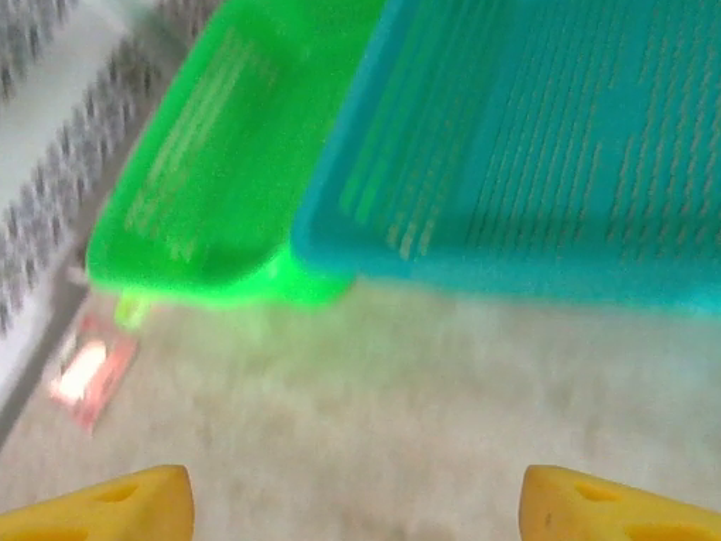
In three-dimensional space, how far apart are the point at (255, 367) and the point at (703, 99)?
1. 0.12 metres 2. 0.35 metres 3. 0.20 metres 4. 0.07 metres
2. 0.35 metres
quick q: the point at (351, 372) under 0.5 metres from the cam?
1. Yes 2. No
1. Yes
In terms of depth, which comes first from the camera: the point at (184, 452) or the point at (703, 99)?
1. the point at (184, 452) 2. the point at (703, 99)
2. the point at (703, 99)
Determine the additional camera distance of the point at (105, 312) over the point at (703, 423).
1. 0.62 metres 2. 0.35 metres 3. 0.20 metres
2. 0.35 metres
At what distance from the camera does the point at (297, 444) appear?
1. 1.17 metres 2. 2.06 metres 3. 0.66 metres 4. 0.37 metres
4. 0.37 metres
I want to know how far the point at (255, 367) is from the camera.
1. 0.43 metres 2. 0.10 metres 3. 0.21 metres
1. 0.43 metres
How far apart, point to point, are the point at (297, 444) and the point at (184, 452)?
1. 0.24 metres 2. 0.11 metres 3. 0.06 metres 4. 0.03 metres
2. 0.11 metres
